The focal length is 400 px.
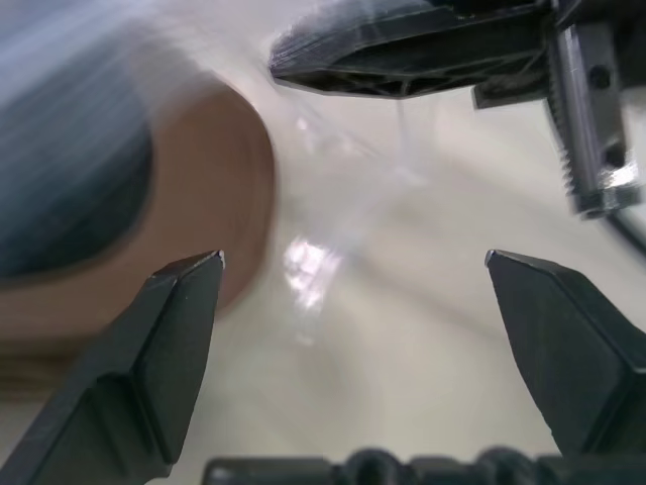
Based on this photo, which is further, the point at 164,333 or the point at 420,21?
the point at 420,21

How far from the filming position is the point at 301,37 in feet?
0.371

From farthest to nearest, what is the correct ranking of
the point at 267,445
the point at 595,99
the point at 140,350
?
the point at 267,445 → the point at 595,99 → the point at 140,350

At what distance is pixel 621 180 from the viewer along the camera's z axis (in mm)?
94

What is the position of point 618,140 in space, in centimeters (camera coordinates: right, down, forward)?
(7.1, -2.5, 9.4)

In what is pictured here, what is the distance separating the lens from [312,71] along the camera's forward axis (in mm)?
111

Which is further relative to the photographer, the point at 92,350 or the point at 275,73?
the point at 275,73

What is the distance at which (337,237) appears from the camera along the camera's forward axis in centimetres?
19.5

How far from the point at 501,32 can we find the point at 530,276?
6.3cm

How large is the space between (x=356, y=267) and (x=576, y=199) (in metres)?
0.103

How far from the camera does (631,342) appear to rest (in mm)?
62

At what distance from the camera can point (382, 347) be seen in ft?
0.548

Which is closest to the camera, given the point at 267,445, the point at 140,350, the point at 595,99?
the point at 140,350

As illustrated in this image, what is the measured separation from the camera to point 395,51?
106 mm

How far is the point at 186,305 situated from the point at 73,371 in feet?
0.074

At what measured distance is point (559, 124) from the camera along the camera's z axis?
0.102m

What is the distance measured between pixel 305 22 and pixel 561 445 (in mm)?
120

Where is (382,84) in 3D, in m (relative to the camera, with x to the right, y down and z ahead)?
(0.017, -0.046, 0.114)

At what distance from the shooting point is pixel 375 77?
11.0cm

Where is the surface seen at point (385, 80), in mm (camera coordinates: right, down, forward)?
(18, -46, 111)
